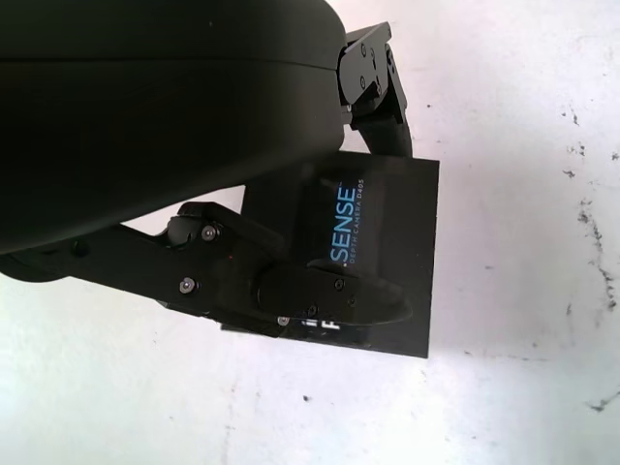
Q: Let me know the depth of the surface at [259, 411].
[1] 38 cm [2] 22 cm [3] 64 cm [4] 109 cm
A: [2] 22 cm
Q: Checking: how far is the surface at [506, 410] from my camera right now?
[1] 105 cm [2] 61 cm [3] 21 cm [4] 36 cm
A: [3] 21 cm
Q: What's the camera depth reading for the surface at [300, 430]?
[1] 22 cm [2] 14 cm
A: [1] 22 cm
